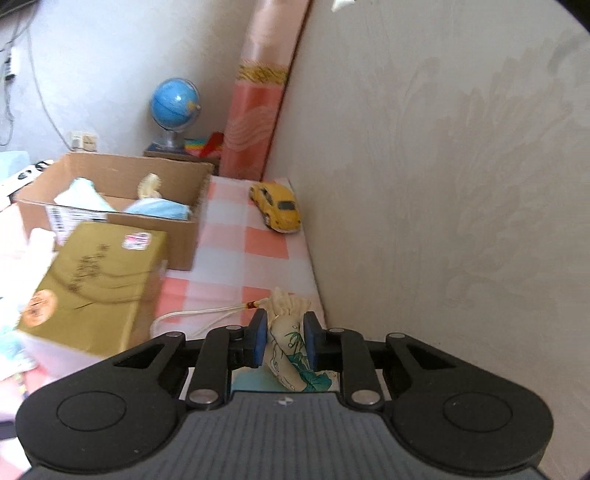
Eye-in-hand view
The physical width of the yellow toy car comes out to 2 inches.
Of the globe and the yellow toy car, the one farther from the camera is the globe.
